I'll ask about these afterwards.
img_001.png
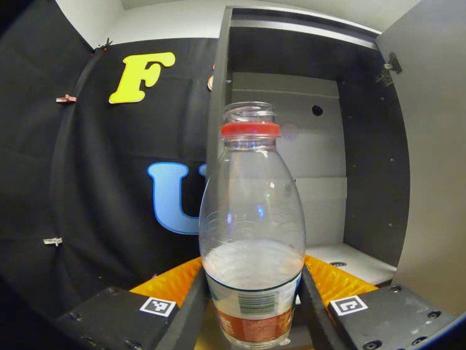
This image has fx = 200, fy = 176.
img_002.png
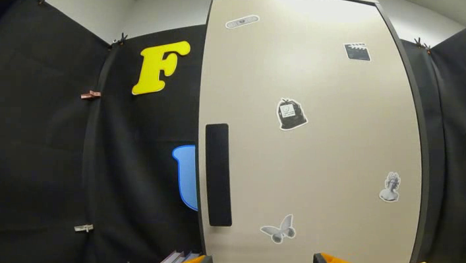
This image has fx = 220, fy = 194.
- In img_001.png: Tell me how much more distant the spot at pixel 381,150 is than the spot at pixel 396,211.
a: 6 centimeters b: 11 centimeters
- a
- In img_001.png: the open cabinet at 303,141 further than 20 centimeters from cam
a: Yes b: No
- a
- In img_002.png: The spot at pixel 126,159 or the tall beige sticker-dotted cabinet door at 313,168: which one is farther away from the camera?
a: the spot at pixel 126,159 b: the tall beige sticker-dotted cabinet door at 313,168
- a
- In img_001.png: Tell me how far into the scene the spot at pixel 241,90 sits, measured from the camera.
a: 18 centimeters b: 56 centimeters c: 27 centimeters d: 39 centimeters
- b
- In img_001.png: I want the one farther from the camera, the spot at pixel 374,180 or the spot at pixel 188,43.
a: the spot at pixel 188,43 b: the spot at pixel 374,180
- a
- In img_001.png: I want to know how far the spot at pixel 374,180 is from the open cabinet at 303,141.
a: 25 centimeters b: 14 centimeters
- a
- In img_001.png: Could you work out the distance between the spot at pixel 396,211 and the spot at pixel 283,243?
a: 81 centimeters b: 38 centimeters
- b
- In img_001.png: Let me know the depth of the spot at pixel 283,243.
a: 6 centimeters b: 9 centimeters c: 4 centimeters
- b
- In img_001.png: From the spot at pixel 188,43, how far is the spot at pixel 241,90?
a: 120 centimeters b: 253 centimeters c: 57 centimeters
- c
